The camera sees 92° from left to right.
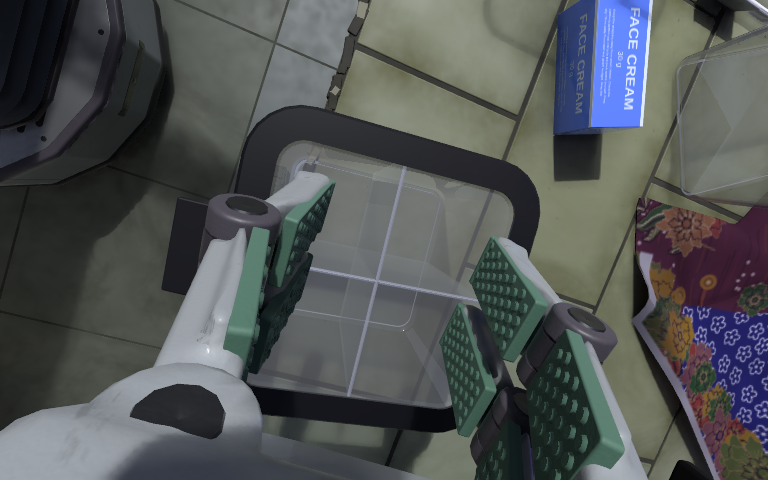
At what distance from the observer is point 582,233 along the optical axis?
0.309 m

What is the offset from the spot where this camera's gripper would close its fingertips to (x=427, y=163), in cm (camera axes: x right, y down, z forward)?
(1.8, -5.1, 4.1)

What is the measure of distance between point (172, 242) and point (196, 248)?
1.0 centimetres

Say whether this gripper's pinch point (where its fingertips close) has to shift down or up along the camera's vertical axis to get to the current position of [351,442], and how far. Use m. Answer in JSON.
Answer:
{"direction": "down", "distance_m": 0.147}

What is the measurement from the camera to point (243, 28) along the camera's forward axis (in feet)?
2.822

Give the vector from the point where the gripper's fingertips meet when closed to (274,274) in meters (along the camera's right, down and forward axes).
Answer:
(-0.030, -0.008, -0.034)

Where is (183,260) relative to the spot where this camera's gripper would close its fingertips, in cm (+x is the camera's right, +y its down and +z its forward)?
(-8.8, -0.8, 3.2)

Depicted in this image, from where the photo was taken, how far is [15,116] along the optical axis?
0.568 m

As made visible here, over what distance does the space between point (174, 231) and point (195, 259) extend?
0.015 metres

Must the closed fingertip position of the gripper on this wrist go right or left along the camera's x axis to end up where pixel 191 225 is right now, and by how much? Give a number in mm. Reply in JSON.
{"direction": "left", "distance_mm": 84}

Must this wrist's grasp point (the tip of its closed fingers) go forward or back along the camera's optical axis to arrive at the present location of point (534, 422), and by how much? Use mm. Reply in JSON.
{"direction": "back", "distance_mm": 50}

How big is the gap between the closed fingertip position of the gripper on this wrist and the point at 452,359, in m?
0.036

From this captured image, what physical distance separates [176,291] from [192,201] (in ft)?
0.131

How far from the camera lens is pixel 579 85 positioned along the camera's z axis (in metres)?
0.258

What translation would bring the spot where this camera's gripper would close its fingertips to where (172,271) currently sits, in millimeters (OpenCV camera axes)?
(-94, -3, 33)

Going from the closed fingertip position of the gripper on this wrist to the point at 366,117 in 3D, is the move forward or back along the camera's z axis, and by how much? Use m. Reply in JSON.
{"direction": "forward", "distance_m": 0.135}

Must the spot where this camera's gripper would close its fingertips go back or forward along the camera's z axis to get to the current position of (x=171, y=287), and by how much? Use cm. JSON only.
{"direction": "forward", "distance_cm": 3.4}

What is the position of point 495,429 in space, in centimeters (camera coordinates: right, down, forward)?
(3.0, 5.1, 10.1)

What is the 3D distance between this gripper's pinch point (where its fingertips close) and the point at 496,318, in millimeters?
36

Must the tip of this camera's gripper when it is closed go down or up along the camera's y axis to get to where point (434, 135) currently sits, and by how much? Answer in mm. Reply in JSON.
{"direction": "up", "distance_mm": 93}
